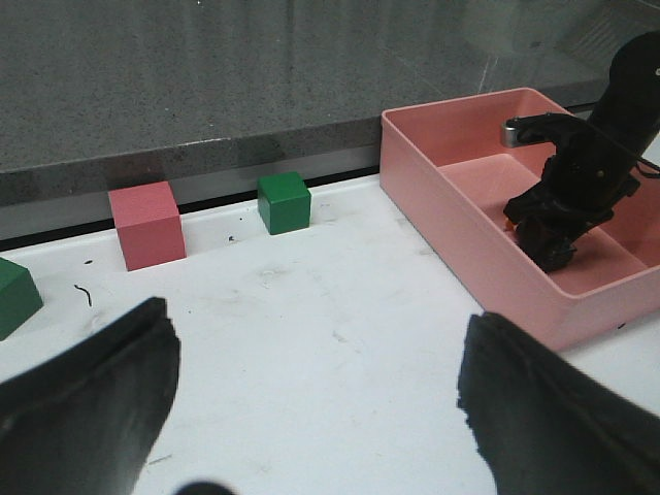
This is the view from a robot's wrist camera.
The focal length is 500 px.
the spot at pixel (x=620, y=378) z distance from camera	46.5 centimetres.
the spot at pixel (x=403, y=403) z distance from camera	43.0 centimetres.
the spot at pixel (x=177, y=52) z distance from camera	70.0 centimetres.
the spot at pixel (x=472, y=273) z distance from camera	51.2 centimetres.
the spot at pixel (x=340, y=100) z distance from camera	63.1 centimetres.
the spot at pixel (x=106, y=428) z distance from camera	8.3 centimetres.
